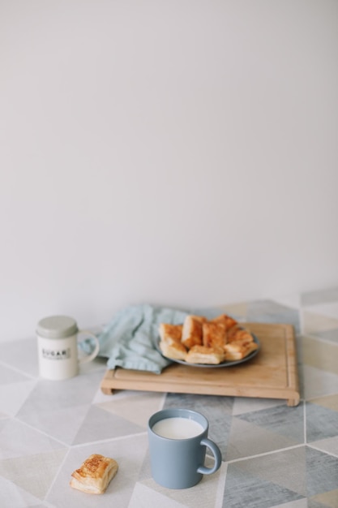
depth to the wooden cutting board = 6 ft.
depth reading for the ceramic plate = 6 ft.
closer: the baked pastry @ (94, 474) or the point at (178, 217) = The baked pastry @ (94, 474).
the point at (175, 195) camera depth = 6 ft.
viewer distance to the jar lid = 6 ft.
